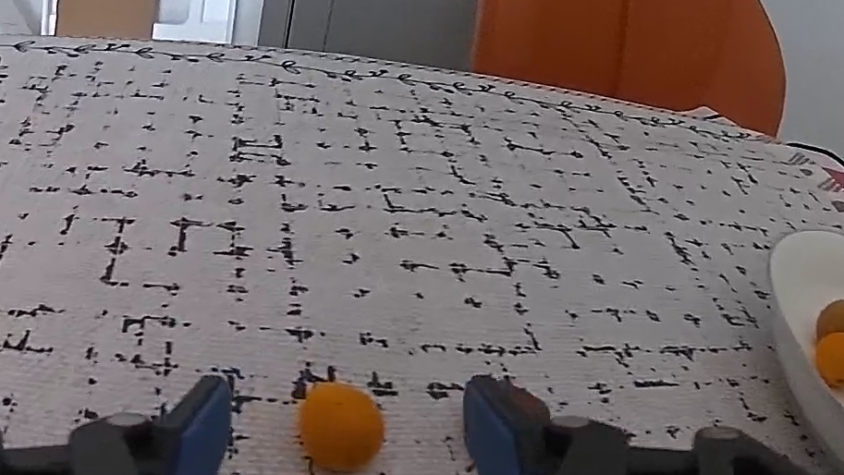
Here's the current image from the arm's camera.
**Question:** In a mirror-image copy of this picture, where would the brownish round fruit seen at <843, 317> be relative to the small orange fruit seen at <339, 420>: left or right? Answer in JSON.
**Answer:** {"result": "left"}

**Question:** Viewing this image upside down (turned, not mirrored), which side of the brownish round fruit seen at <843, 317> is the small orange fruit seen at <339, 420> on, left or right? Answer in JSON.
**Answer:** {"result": "right"}

